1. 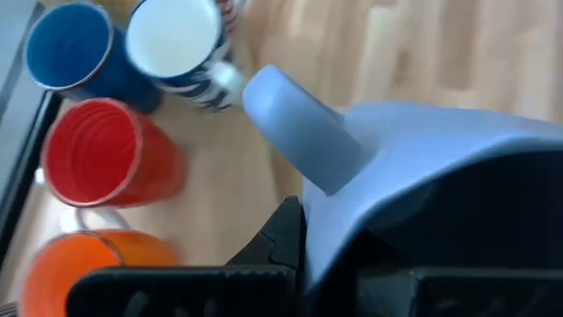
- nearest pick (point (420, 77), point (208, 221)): point (208, 221)
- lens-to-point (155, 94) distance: 32.6cm
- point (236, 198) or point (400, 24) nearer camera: point (236, 198)
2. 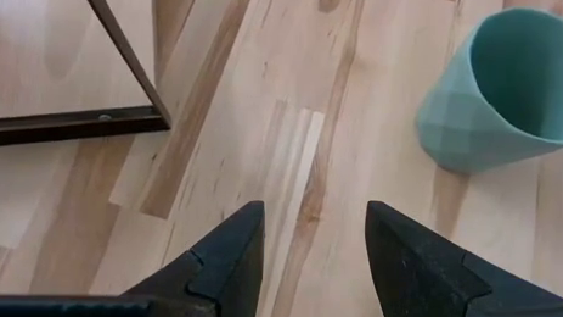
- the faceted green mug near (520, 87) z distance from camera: 28.1cm
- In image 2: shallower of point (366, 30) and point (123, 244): point (123, 244)
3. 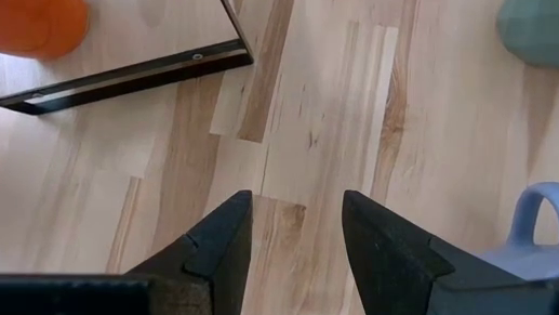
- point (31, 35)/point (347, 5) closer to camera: point (31, 35)
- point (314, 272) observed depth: 25.8cm
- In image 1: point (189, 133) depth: 33.0cm
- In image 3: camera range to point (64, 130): 29.6cm
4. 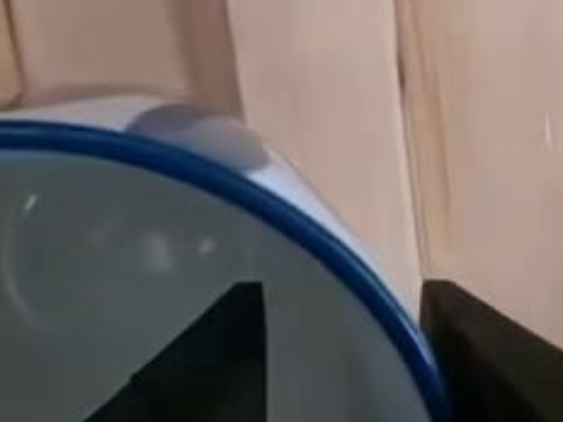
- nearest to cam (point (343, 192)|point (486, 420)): point (486, 420)
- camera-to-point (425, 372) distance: 8.5cm
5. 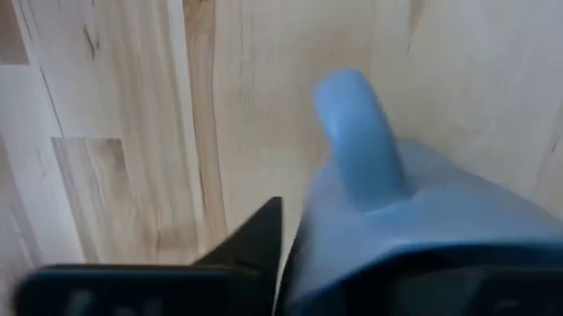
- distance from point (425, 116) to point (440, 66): 2.4cm
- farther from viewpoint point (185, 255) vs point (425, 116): point (185, 255)
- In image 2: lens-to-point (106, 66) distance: 26.1cm
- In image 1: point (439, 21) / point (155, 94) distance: 36.9cm
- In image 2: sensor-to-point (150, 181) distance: 28.5cm
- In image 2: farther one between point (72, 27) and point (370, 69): point (370, 69)
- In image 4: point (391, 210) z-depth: 18.6cm
